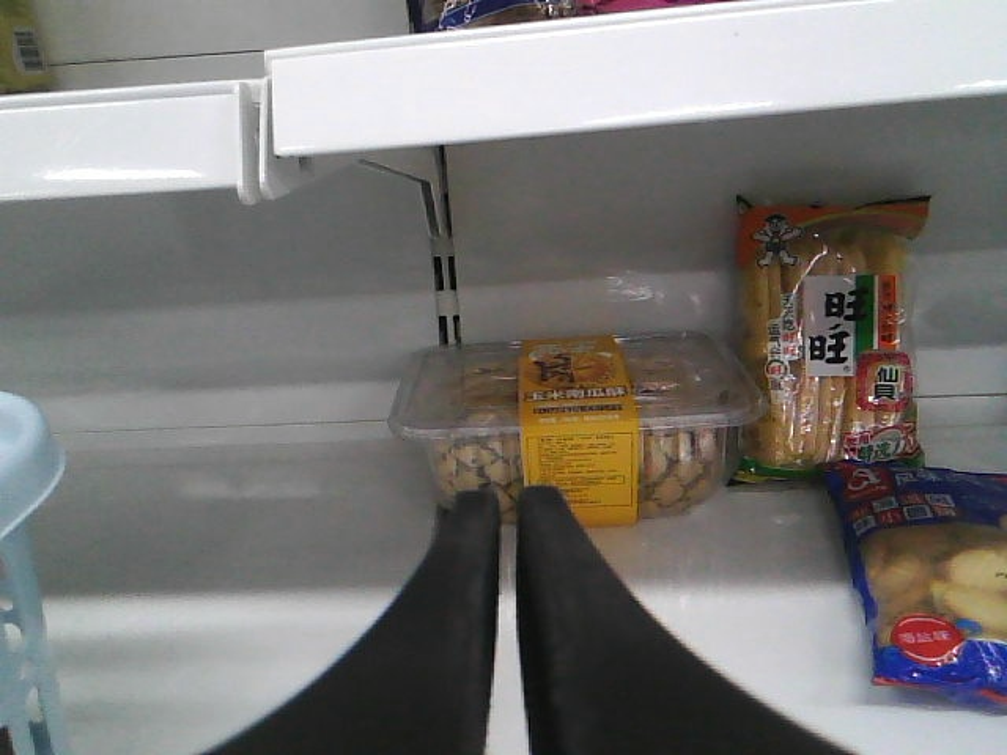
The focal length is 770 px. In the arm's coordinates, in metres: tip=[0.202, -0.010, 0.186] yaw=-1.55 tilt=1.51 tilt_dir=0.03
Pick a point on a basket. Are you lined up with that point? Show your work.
Basket: at (18, 474)
Going straight down, the gripper lands at: (507, 548)
Error right in the picture ≈ -0.147 m
Error up in the picture ≈ 0.099 m
Picture right, in the arm's axes = (cos(yaw), sin(yaw)) = (cos(-1.55), sin(-1.55)) = (0.021, -1.000)
Picture up, in the arm's axes = (-sin(yaw), cos(yaw)) = (1.000, 0.021)
Move = error right * picture right + error up * picture up = -0.147 * (0.021, -1.000) + 0.099 * (1.000, 0.021) = (0.096, 0.149) m
New position = tip + move = (0.202, -0.010) + (0.096, 0.149) = (0.298, 0.139) m
Distance to move = sqrt(0.096^2 + 0.149^2) = 0.177 m
Lined up (within 0.02 m)? 0.177 >= 0.02, so no
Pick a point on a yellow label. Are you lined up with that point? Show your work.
Yellow label: at (575, 416)
Going straight down, the gripper lands at: (507, 548)
Error right in the picture ≈ 0.036 m
Error up in the picture ≈ 0.322 m
Picture right, in the arm's axes = (cos(yaw), sin(yaw)) = (cos(-1.55), sin(-1.55)) = (0.021, -1.000)
Picture up, in the arm's axes = (-sin(yaw), cos(yaw)) = (1.000, 0.021)
Move = error right * picture right + error up * picture up = 0.036 * (0.021, -1.000) + 0.322 * (1.000, 0.021) = (0.323, -0.029) m
New position = tip + move = (0.202, -0.010) + (0.323, -0.029) = (0.525, -0.039) m
Distance to move = sqrt(0.323^2 + (-0.029)^2) = 0.324 m
Lined up (within 0.02 m)? 0.324 >= 0.02, so no
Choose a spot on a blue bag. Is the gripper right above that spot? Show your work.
Blue bag: at (936, 574)
Going straight down, the gripper lands at: (507, 548)
Error right in the picture ≈ 0.211 m
Error up in the picture ≈ 0.221 m (as if seen from straight overhead; perspective puts the point's pixel below the landing spot)
Picture right, in the arm's axes = (cos(yaw), sin(yaw)) = (cos(-1.55), sin(-1.55)) = (0.021, -1.000)
Picture up, in the arm's axes = (-sin(yaw), cos(yaw)) = (1.000, 0.021)
Move = error right * picture right + error up * picture up = 0.211 * (0.021, -1.000) + 0.221 * (1.000, 0.021) = (0.225, -0.206) m
New position = tip + move = (0.202, -0.010) + (0.225, -0.206) = (0.427, -0.216) m
Distance to move = sqrt(0.225^2 + (-0.206)^2) = 0.305 m
Lined up (within 0.02 m)? 0.305 >= 0.02, so no
